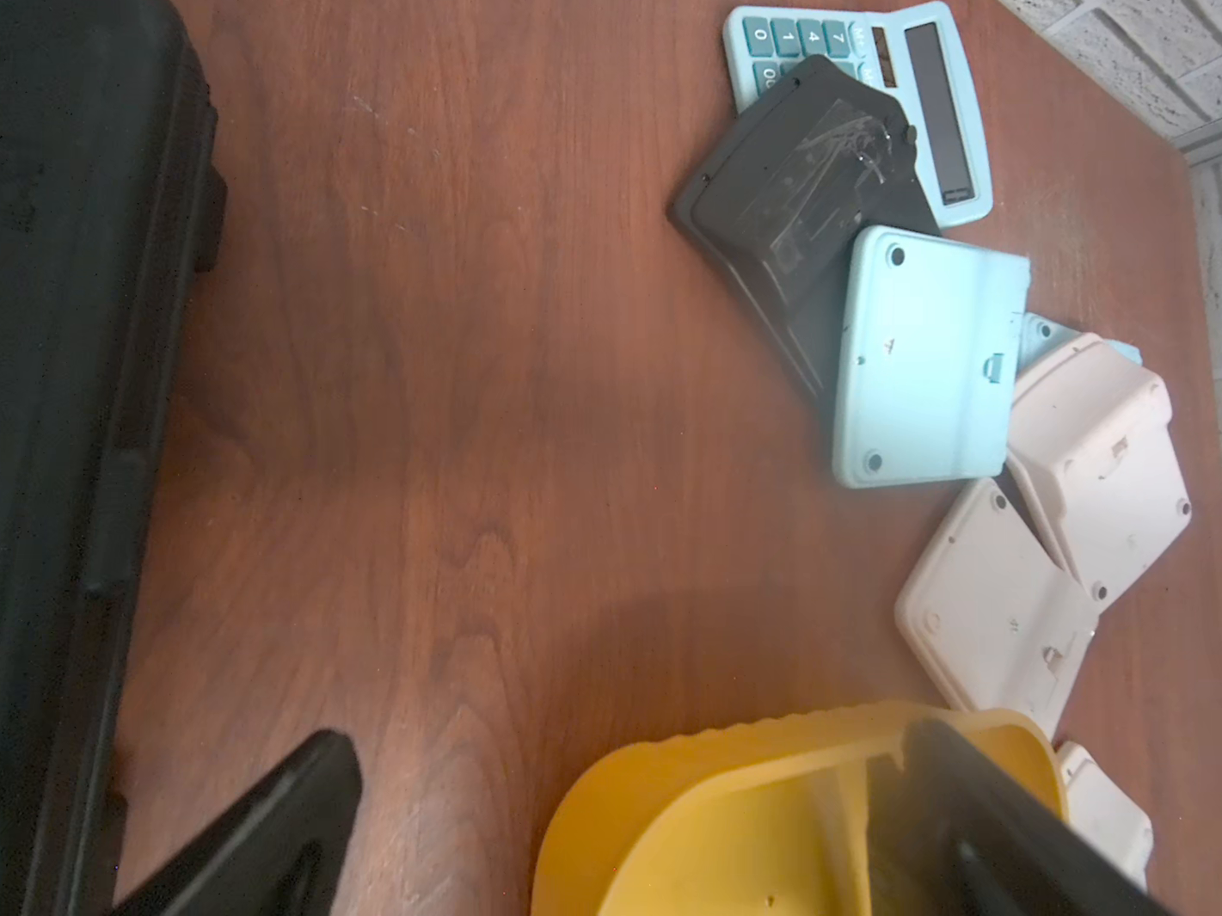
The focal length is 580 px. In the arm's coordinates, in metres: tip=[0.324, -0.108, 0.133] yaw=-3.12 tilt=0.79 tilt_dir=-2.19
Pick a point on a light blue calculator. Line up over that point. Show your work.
Light blue calculator: at (897, 50)
Spot straight below the gripper: (450, 616)
Offset right in the image ~ 0.233 m
Offset up in the image ~ 0.275 m
Image right, in the arm's axes = (cos(yaw), sin(yaw)) = (cos(-3.12), sin(-3.12)) = (-1.000, -0.022)
Image up, in the arm's axes = (-sin(yaw), cos(yaw)) = (0.022, -1.000)
Move = offset right * image right + offset up * image up = 0.233 * (-1.000, -0.022) + 0.275 * (0.022, -1.000) = (-0.227, -0.280) m
New position = tip + move = (0.324, -0.108) + (-0.227, -0.280) = (0.097, -0.388) m
Length of the move = sqrt((-0.227)**2 + (-0.280)**2) = 0.360 m
Lined up before the move (within 0.02 m)? 0.360 >= 0.02, so no
